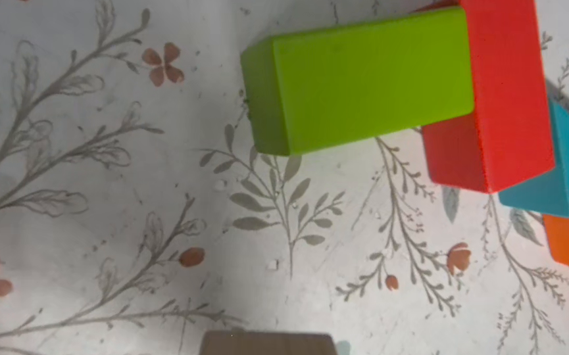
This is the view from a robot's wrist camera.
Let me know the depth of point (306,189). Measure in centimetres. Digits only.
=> 14.9
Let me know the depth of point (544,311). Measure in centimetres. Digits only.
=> 19.6
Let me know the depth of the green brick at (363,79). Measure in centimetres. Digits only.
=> 12.0
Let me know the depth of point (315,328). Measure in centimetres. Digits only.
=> 15.6
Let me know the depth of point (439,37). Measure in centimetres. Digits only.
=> 12.7
